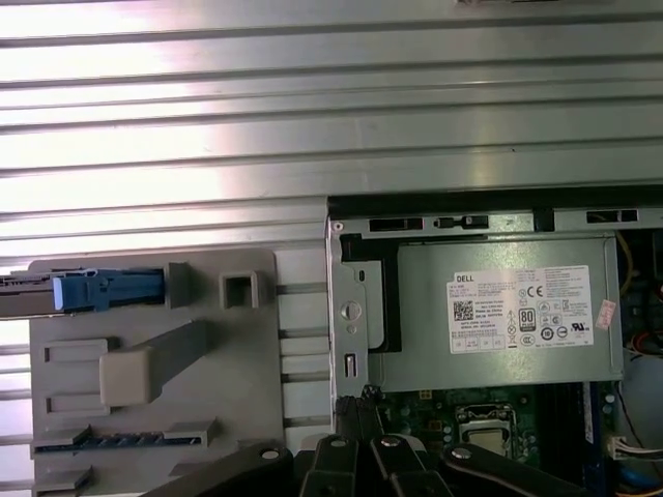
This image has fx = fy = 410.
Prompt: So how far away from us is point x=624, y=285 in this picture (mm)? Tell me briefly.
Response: I'd estimate 312mm.

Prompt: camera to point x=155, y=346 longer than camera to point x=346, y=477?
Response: yes

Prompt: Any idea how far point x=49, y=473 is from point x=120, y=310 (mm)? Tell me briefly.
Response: roughly 151mm

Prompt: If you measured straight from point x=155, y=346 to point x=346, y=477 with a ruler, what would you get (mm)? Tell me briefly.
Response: My estimate is 185mm.

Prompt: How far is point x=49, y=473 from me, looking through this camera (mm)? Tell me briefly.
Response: Around 348mm.

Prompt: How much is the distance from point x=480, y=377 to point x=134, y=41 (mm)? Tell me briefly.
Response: Looks like 400mm.

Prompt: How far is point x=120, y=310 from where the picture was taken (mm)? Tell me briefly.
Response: Maybe 358mm.

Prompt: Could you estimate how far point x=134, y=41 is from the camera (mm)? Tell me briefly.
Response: I'd say 373mm.

